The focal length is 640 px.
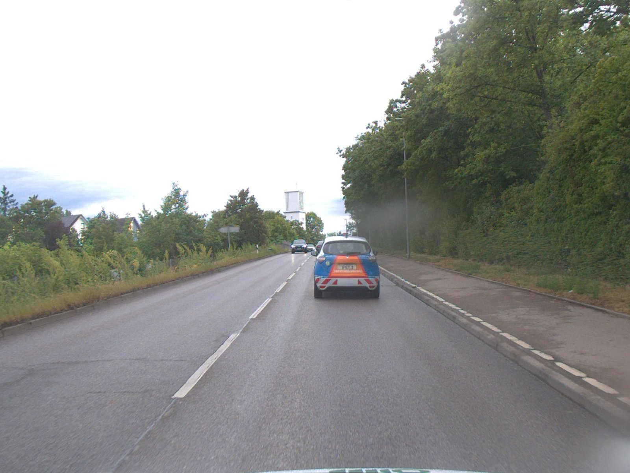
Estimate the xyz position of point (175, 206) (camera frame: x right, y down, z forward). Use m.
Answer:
(-12.09, -2.49, 55.81)

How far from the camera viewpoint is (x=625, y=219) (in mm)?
14171

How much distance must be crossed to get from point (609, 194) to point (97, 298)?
1214 centimetres

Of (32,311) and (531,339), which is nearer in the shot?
(531,339)

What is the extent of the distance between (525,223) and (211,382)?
16709 millimetres

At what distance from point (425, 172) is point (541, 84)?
16102 millimetres

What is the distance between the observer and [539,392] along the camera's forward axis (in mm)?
6263

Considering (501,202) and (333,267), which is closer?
(333,267)

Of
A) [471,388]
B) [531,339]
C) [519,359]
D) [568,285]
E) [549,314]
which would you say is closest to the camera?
[471,388]

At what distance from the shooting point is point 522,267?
67.9 feet

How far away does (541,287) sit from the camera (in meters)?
14.5

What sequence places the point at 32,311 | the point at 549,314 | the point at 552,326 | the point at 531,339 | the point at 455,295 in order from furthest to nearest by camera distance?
1. the point at 455,295
2. the point at 32,311
3. the point at 549,314
4. the point at 552,326
5. the point at 531,339

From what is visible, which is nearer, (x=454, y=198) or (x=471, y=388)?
(x=471, y=388)

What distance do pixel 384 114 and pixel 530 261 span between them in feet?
113

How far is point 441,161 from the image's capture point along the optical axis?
111ft

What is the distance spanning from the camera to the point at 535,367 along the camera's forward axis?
716 centimetres

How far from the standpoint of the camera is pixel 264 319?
39.7 feet

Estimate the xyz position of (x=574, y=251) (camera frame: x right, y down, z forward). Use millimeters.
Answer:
(7048, 396, 16981)

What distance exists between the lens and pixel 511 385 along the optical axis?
6.60 m

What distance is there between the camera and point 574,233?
16.9 m

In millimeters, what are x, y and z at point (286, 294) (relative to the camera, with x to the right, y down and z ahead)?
(-769, 1500, 17301)

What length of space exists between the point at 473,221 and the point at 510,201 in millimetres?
9421

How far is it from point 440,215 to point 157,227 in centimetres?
2580
